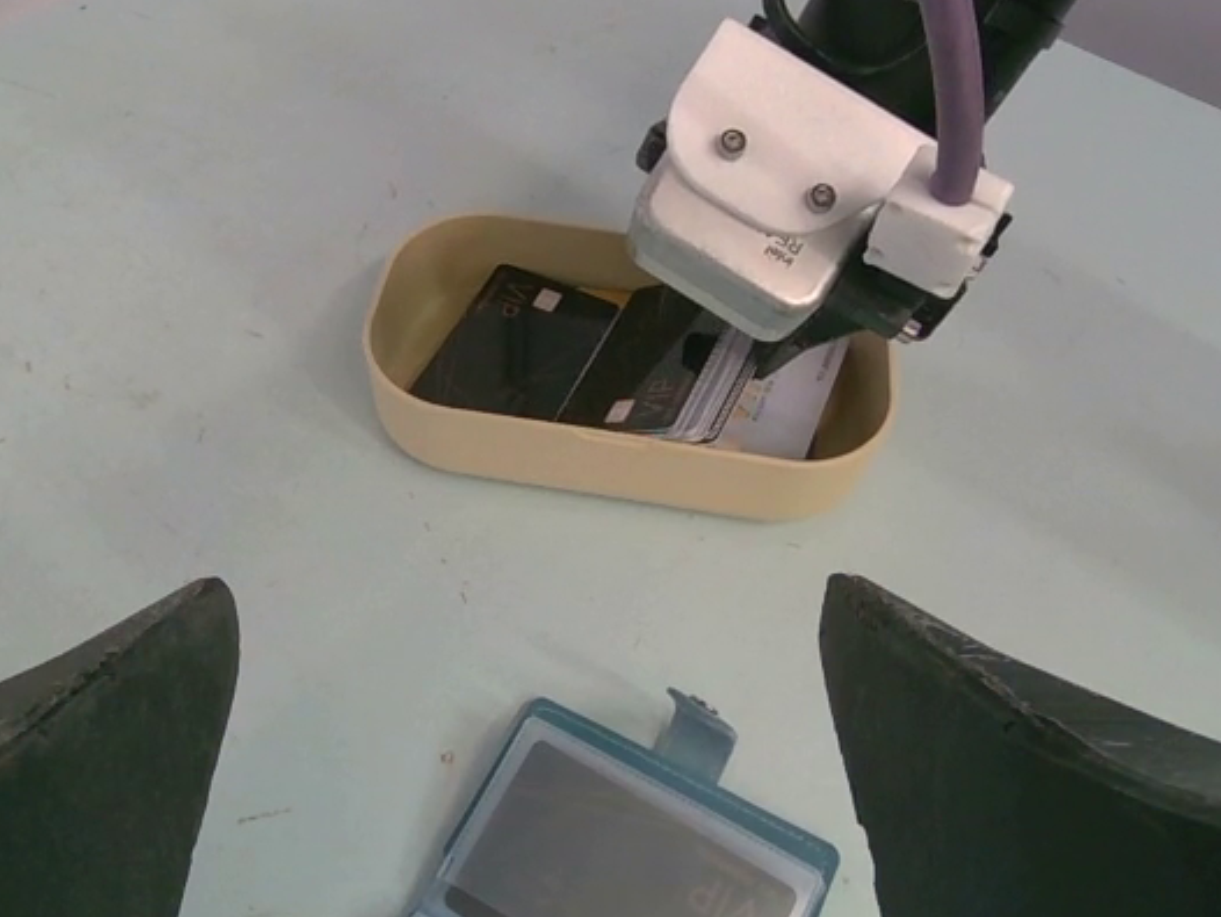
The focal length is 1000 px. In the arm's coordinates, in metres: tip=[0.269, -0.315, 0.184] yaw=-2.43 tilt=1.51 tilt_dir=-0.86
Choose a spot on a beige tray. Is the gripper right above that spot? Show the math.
Beige tray: pixel (597, 463)
Spot straight below the gripper: (514, 883)
Offset right in the image: about 0.027 m
Offset up in the image: about 0.135 m
Image right, in the arm's axes = (cos(yaw), sin(yaw)) = (cos(-2.43), sin(-2.43)) = (-0.757, -0.653)
Image up, in the arm's axes = (-sin(yaw), cos(yaw)) = (0.653, -0.757)
Move = offset right * image right + offset up * image up = 0.027 * (-0.757, -0.653) + 0.135 * (0.653, -0.757) = (0.068, -0.120) m
New position = tip + move = (0.269, -0.315) + (0.068, -0.120) = (0.337, -0.435) m
Distance to move = sqrt(0.068^2 + (-0.120)^2) = 0.138 m
Lined up (within 0.02 m)? 0.138 >= 0.02, so no
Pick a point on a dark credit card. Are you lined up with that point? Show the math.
Dark credit card: pixel (597, 883)
Spot straight below the gripper: (514, 883)
Offset right in the image: about 0.023 m
Offset up in the image: about 0.000 m
Image right, in the arm's axes = (cos(yaw), sin(yaw)) = (cos(-2.43), sin(-2.43)) = (-0.757, -0.653)
Image up, in the arm's axes = (-sin(yaw), cos(yaw)) = (0.653, -0.757)
Move = offset right * image right + offset up * image up = 0.023 * (-0.757, -0.653) + 0.000 * (0.653, -0.757) = (-0.017, -0.015) m
New position = tip + move = (0.269, -0.315) + (-0.017, -0.015) = (0.252, -0.330) m
Distance to move = sqrt((-0.017)^2 + (-0.015)^2) = 0.023 m
Lined up (within 0.02 m)? 0.023 >= 0.02, so no
